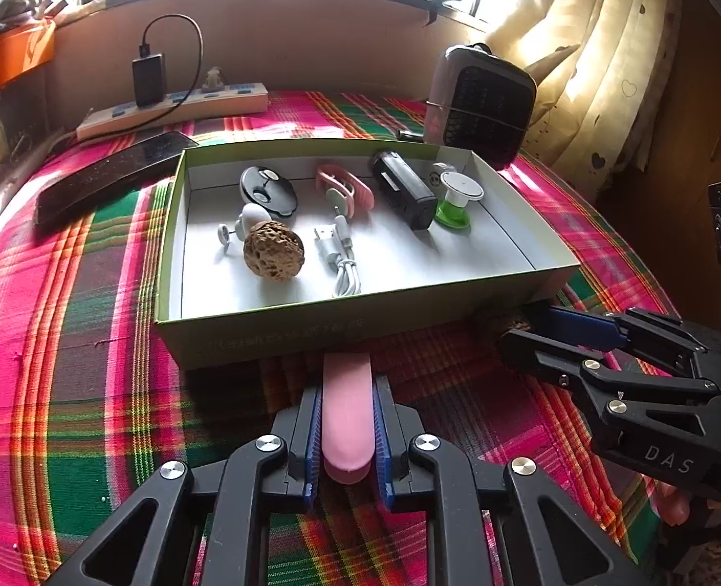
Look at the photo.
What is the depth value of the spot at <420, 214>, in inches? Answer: About 8 in.
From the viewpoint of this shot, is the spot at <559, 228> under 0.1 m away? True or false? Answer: False
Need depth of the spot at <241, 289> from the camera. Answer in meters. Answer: 0.15 m or so.
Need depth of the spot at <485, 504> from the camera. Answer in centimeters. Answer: 6 cm or so.
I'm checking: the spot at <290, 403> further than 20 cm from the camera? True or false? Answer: False
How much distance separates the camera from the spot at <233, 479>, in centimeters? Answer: Looks like 6 cm.
